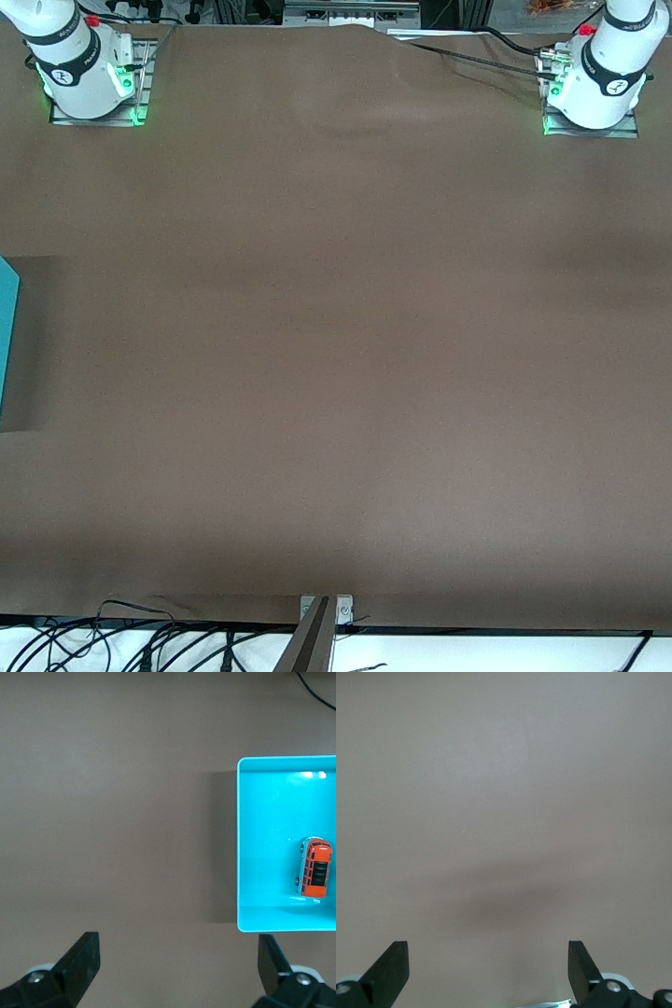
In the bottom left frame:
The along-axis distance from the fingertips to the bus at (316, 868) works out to 0.369 m.
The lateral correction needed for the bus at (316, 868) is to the right.
